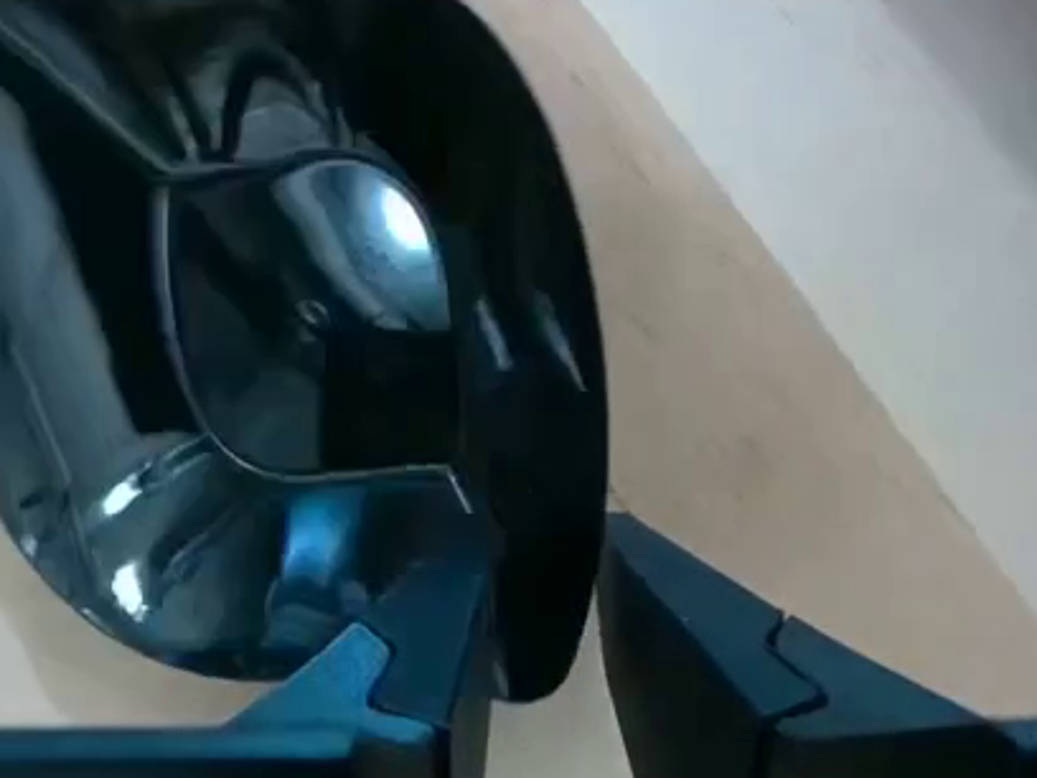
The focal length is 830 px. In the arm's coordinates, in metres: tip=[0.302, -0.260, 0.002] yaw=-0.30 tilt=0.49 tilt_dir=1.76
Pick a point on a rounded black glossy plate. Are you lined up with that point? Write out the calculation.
Rounded black glossy plate: at (237, 324)
Going straight down, the gripper lands at: (564, 557)
Gap right in the image ≈ -0.049 m
Gap up in the image ≈ 0.032 m
Image right, in the arm's axes = (cos(yaw), sin(yaw)) = (cos(-0.30), sin(-0.30)) = (0.955, -0.296)
Image up, in the arm's axes = (-sin(yaw), cos(yaw)) = (0.296, 0.955)
Move = gap right * image right + gap up * image up = -0.049 * (0.955, -0.296) + 0.032 * (0.296, 0.955) = (-0.037, 0.045) m
Goal = tip + move = (0.302, -0.260) + (-0.037, 0.045) = (0.265, -0.215) m
Distance to move = sqrt((-0.037)^2 + 0.045^2) = 0.058 m
Lined up (within 0.02 m)? 0.058 >= 0.02, so no
